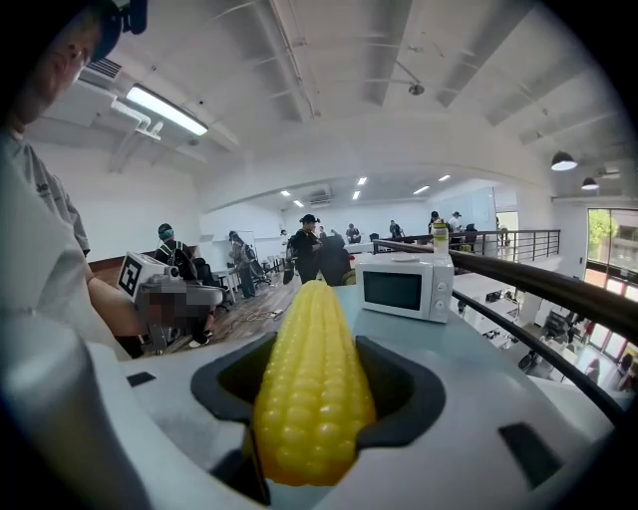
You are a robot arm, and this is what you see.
- Could you estimate how far point <429, 237> is from the camera? Reply in plain English.
- The scene depth at point <429, 237> is 2.39 meters.
- Length of the straight line joining point <442, 171> and point <456, 257>? Reply in plain English.
- The distance from point <442, 171> to point <456, 257> is 2.60 meters.
- Estimate depth: point <344, 218>. Reply in plain English.
- The estimated depth of point <344, 218> from the camera is 5.67 meters.
- For this image, determine the depth of point <247, 153>. Reply in plain English.
- The photo places point <247, 153> at a depth of 2.33 meters.
- Tell me the distance from the viewpoint to point <374, 189>. Reply in plain English.
- From where the picture was taken, point <374, 189> is about 5.06 meters away.
- Camera-wise, point <456, 257> or point <442, 171>, which is closer? Reply in plain English.
- Of point <456, 257> and point <442, 171>, the lower depth value goes to point <456, 257>.
